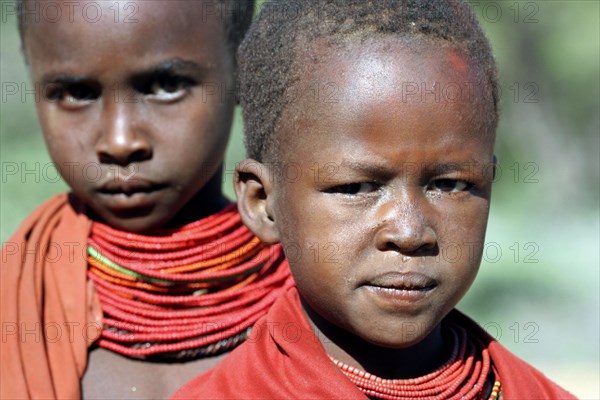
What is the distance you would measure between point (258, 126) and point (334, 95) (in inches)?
19.9

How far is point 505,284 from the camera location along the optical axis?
541 inches

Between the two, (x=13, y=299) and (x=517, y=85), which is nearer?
(x=13, y=299)

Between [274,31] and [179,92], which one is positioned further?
[179,92]

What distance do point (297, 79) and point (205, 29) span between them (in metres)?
1.36

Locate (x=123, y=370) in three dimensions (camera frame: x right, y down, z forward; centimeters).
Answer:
(-50, 48, 615)

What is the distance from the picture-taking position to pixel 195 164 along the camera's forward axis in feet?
19.9

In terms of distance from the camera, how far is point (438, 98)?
15.1 ft

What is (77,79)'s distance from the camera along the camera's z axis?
5.95 m

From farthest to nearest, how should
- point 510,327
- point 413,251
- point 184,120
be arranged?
point 510,327, point 184,120, point 413,251

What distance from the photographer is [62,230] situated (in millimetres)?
6391

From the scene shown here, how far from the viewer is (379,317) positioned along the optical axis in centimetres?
465

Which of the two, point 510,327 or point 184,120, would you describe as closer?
point 184,120

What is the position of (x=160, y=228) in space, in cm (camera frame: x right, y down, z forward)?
(-41, 8, 635)

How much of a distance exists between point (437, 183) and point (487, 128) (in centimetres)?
22

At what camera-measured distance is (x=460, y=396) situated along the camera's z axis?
4883 millimetres

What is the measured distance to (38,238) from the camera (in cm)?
640

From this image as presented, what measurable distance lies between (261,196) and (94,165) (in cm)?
94

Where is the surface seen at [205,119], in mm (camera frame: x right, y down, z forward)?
(-265, -226, 6090)

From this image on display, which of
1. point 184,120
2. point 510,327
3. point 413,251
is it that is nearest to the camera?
point 413,251

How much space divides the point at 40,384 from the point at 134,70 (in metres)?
0.89

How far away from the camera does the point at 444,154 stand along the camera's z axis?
4.59m

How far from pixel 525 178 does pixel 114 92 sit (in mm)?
9913
